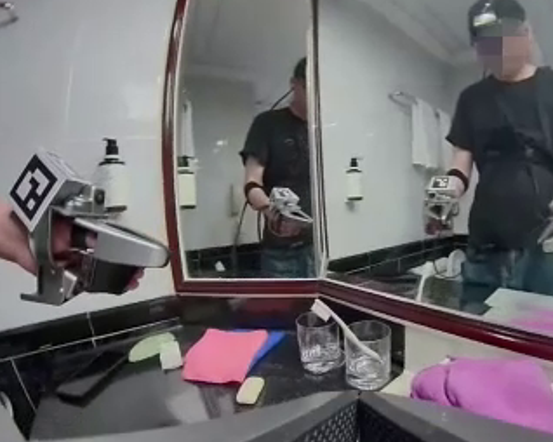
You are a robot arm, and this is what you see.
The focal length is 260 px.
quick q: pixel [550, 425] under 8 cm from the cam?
nope

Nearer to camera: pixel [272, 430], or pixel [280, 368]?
pixel [272, 430]

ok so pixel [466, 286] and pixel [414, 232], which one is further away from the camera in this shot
pixel [414, 232]

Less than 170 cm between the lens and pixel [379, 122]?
yep

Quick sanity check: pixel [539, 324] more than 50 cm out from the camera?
nope

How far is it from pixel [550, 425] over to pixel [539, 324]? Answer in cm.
23.2 cm

